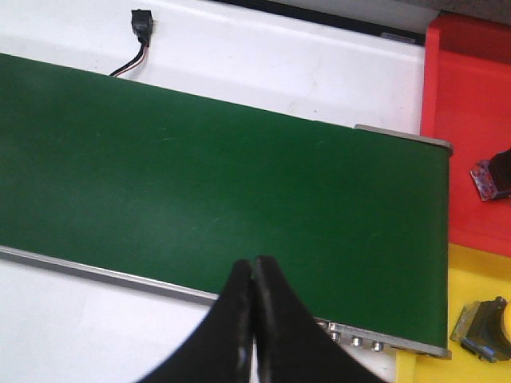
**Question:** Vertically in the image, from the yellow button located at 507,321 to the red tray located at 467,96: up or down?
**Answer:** up

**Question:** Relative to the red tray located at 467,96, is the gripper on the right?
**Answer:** no

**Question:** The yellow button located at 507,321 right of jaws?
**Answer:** yes

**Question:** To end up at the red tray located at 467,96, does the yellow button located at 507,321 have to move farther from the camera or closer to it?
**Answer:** farther

